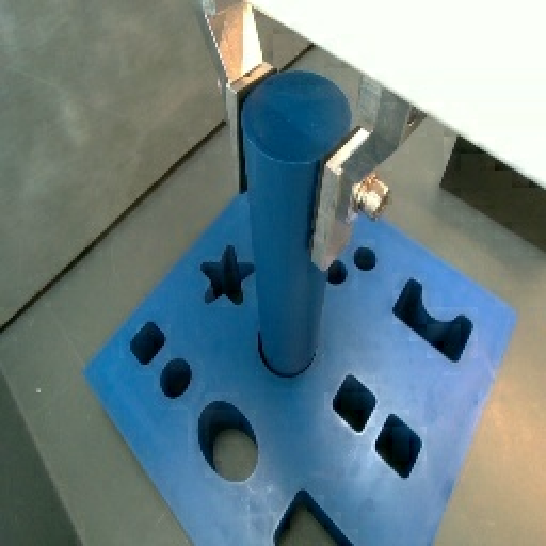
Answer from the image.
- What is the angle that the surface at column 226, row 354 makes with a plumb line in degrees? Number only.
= 90
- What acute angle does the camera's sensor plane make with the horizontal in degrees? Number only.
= 35
